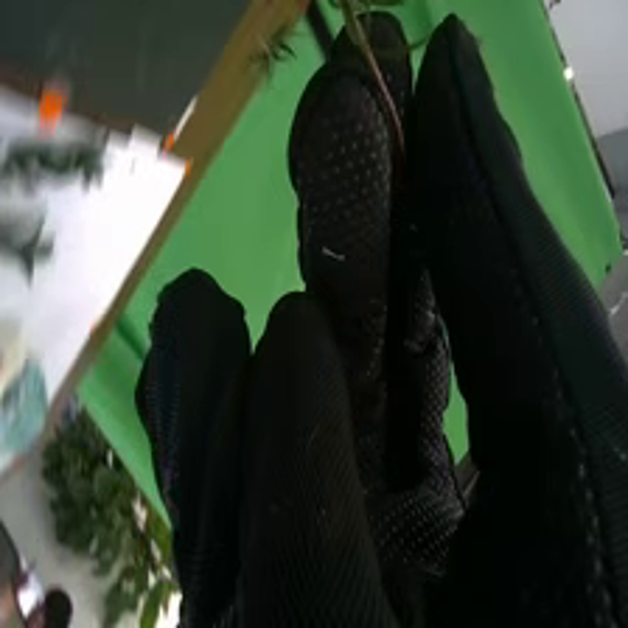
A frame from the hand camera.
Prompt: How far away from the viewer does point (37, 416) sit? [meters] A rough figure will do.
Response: 0.27 m, roughly.

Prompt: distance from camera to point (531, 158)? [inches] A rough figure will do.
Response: About 47 in from the camera.

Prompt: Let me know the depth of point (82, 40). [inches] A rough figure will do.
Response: 6 in from the camera.

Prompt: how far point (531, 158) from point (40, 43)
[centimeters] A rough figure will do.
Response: My estimate is 145 cm.

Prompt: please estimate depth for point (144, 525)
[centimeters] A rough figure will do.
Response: The depth is 274 cm.

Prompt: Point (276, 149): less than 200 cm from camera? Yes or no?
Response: Yes.

